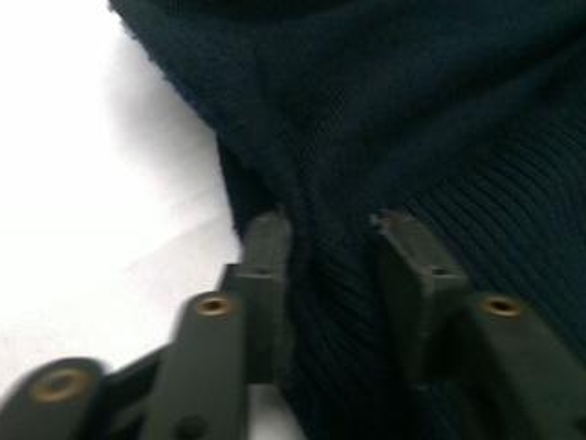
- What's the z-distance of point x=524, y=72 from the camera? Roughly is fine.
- 16 centimeters.
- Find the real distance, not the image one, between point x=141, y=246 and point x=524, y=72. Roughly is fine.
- 16 centimeters.
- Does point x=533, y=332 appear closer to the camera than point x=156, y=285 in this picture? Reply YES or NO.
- YES.
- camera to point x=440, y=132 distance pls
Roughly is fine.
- 13 centimeters.
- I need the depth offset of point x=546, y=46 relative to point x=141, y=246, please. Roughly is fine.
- 3 centimeters.
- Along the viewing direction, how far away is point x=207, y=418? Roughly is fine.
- 5 centimeters.
